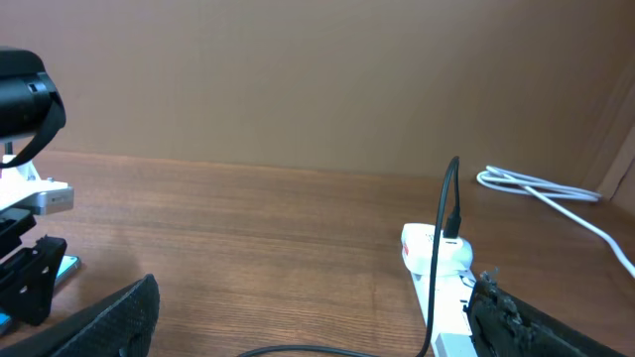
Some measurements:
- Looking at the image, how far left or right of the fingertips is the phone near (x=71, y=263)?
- Approximately 26.8 centimeters to the left.
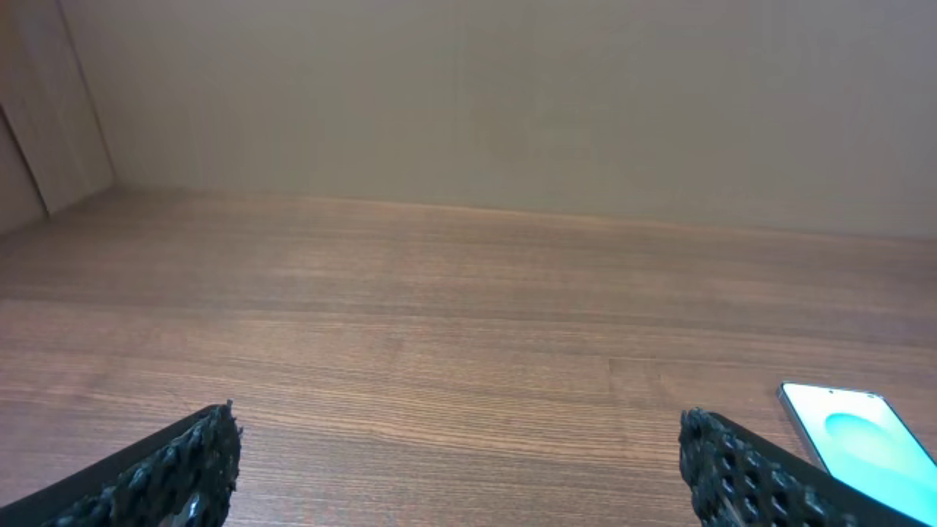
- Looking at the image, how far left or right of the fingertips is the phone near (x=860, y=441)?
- Approximately 25.5 centimeters to the right.
